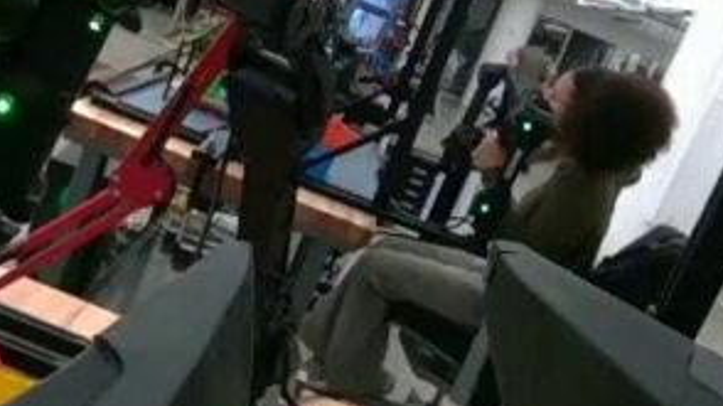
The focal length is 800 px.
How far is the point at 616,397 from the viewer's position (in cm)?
7.3

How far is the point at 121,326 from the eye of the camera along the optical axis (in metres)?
0.077

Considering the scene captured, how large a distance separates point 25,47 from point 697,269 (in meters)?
0.611

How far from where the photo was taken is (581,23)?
206.04 inches

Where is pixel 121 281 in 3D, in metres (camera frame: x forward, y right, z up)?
(2.470, -0.753, -0.244)

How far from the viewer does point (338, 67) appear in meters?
0.569

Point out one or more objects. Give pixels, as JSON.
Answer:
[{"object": "person", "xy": [564, 198]}]

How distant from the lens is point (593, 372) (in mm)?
77

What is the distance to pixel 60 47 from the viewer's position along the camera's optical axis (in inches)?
14.48

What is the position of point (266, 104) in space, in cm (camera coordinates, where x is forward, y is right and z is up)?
(56.1, -6.8, 7.1)

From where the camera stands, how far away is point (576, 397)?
0.080 m

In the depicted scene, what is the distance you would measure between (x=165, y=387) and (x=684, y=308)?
759 millimetres

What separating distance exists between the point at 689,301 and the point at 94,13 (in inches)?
23.55

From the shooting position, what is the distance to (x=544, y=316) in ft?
0.283
